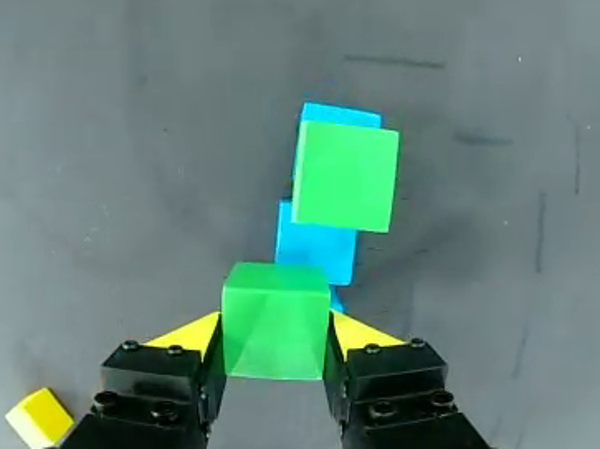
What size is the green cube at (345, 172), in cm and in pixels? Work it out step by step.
Actual size ≈ 2.9 cm
Endpoints: (340, 226), (351, 126)
Apparent size = √((351 - 340)² + (226 - 126)²) = 101 px
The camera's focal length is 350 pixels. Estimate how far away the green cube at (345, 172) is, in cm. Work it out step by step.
Distance from the camera = focal length × actual size / apparent size = 350 × 2.9 / 101 = 10.0 cm
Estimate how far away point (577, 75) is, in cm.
15.2
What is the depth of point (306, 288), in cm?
9.5
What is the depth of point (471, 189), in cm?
15.5
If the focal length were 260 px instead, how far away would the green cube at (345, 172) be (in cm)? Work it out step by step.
Distance from the camera = focal length × actual size / apparent size = 260 × 2.9 / 101 = 7.5 cm
